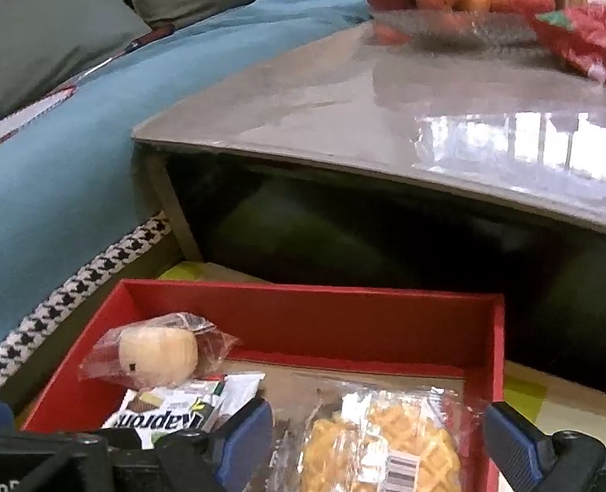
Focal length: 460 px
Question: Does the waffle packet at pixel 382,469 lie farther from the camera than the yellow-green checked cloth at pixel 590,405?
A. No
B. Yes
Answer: A

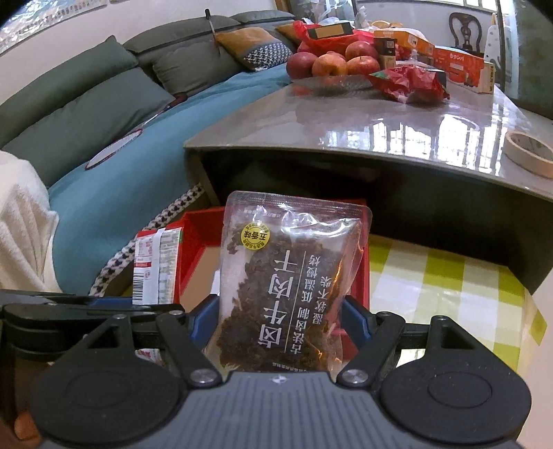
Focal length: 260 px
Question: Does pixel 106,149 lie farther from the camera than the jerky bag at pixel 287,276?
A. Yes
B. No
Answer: A

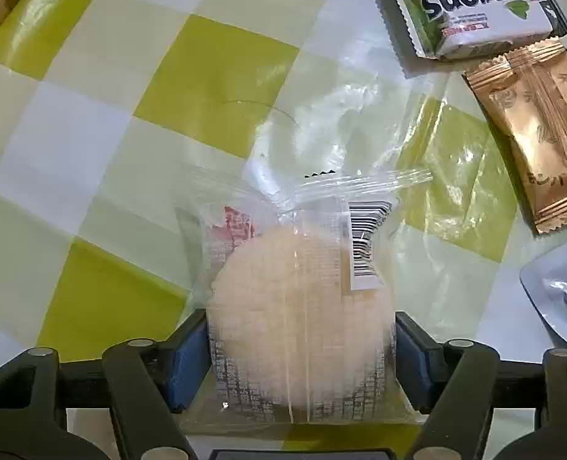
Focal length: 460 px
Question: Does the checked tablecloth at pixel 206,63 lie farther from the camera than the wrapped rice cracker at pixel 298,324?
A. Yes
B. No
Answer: A

